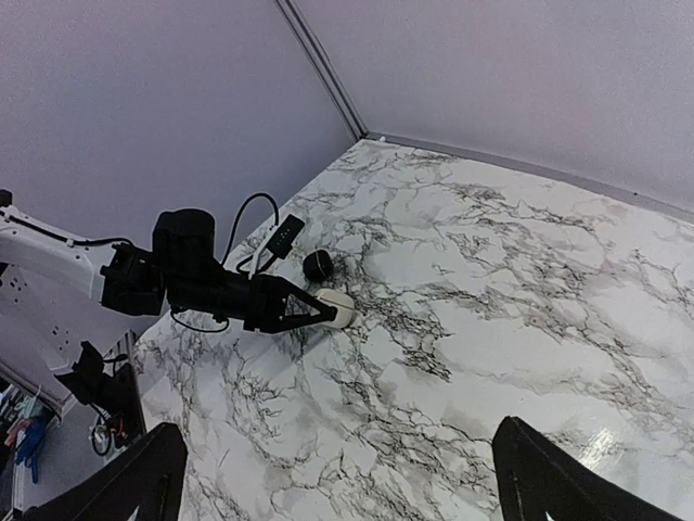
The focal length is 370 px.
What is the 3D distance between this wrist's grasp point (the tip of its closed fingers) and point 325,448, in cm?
31.4

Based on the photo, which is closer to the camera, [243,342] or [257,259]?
[243,342]

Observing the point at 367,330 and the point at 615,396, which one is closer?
the point at 615,396

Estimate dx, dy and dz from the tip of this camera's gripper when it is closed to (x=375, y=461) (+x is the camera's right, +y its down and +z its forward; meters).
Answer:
(0.036, 0.149, 0.238)

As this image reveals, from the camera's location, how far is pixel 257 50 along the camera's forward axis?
27.80 inches

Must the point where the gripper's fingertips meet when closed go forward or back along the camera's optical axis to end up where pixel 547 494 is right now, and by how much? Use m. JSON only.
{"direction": "back", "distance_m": 0.028}

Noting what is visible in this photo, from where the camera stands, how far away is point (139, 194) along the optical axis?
0.686 meters

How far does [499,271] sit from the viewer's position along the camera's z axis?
416 mm

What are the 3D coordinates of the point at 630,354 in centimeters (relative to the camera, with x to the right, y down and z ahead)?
(27.7, 9.1, 27.1)

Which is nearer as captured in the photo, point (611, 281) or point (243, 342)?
point (611, 281)

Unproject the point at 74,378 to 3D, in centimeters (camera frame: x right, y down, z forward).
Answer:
(-43.1, 19.6, 48.5)

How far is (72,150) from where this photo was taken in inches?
22.73

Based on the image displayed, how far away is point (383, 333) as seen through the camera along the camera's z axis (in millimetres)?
440

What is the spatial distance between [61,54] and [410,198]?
0.705m

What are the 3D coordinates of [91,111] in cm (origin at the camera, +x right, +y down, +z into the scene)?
(-47.2, -28.1, 57.2)

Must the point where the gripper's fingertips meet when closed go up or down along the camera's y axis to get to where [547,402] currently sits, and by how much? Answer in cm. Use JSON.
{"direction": "down", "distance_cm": 8.0}

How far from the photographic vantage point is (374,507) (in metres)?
0.298

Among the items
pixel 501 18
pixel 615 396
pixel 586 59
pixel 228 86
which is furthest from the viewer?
pixel 228 86

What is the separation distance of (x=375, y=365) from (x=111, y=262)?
34.1 cm

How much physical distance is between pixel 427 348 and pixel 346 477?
16.3 centimetres

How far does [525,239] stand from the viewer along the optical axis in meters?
0.428

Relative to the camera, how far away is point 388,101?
0.725 metres

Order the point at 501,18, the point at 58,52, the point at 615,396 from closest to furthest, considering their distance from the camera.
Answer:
1. the point at 615,396
2. the point at 501,18
3. the point at 58,52

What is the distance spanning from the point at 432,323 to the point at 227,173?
1.852 ft

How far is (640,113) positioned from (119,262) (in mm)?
651

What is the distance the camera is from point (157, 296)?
0.410 m

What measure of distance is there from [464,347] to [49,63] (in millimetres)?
824
